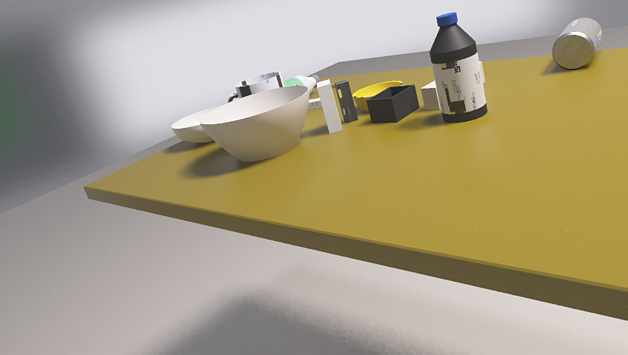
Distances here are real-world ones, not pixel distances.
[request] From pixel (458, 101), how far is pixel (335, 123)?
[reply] 23.4 centimeters.
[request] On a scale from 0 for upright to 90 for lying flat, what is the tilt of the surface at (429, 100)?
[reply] 0 degrees.
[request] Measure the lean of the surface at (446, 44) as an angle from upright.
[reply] 35 degrees.
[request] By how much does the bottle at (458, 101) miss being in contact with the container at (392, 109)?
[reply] 8.1 centimeters.
